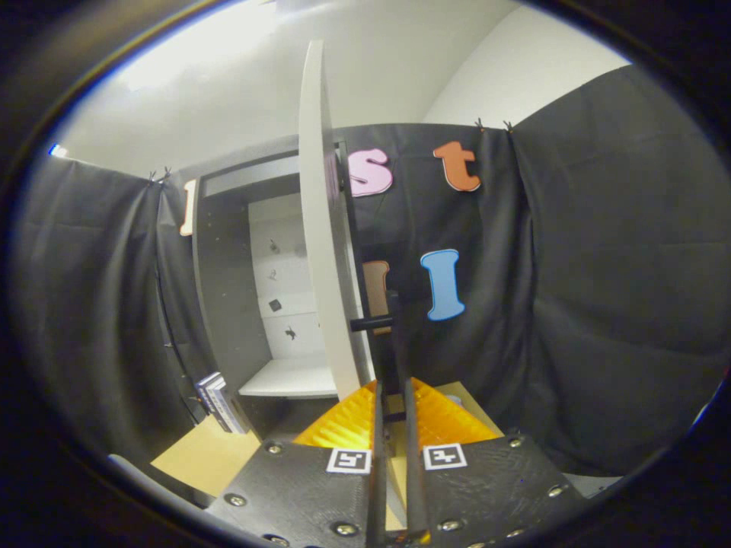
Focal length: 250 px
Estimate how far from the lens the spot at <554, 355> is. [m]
0.321 m from the camera.

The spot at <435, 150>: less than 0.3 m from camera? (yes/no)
no

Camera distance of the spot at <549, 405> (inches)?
Close to 12.2 in.

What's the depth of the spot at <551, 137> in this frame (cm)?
I'd estimate 28.0 cm.

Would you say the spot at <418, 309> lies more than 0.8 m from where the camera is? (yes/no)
no

